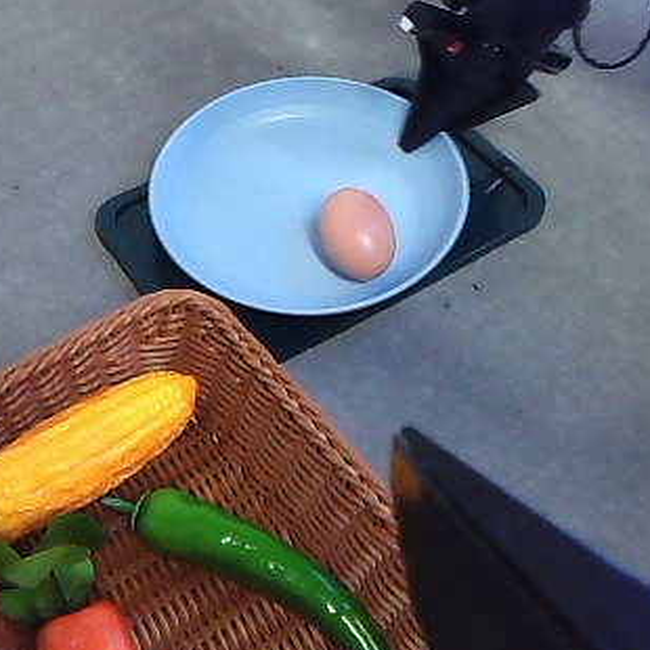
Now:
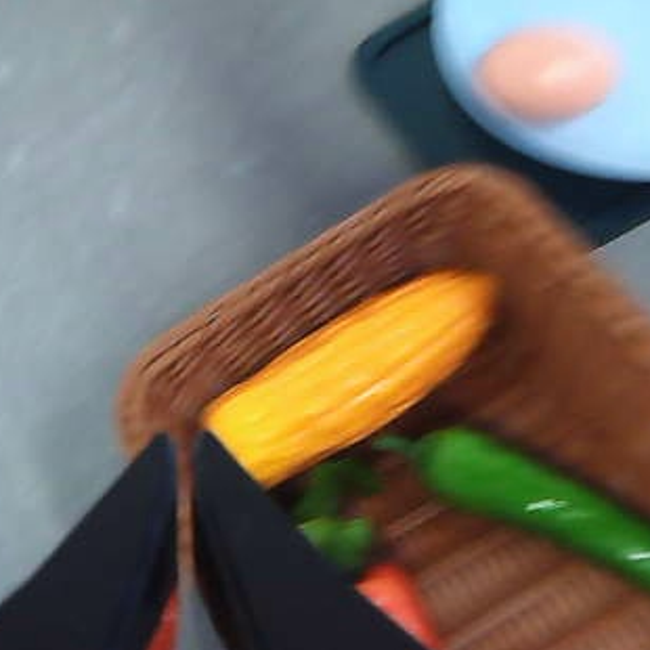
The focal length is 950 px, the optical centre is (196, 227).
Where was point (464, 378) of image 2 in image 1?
[173, 459]
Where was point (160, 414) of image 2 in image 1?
out of view
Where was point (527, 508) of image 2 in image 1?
[216, 543]
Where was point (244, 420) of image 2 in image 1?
out of view
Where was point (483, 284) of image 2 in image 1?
[190, 379]
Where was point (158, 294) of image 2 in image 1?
out of view
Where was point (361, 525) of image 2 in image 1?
[87, 563]
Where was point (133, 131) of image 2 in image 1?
out of view
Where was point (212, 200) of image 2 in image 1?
out of view
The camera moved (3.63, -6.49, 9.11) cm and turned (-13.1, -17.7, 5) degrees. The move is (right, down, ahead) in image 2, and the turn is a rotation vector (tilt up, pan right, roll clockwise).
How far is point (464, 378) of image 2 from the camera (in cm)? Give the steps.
Match in image 1: (173, 459)
Lens distortion: small
Without the rotation = (173, 459) rotated by (13.1, 17.7, -5) degrees = (483, 229)
Shift in y = 229 - 378 = -149 px
Pixels from centre = 229 - 227 = 2 px
Depth = (focal length * move down - pixels from centre * move ahead) / shift = (950 * (-6.49) - 2 * 9.11) / (-149) = (-6165.5 - 18.22) / (-149) = -6183.72 / (-149) = 41.5 cm
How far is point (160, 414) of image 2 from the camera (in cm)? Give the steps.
Match in image 1: out of view, so can't triangulate
Depth ~ 40.7 cm
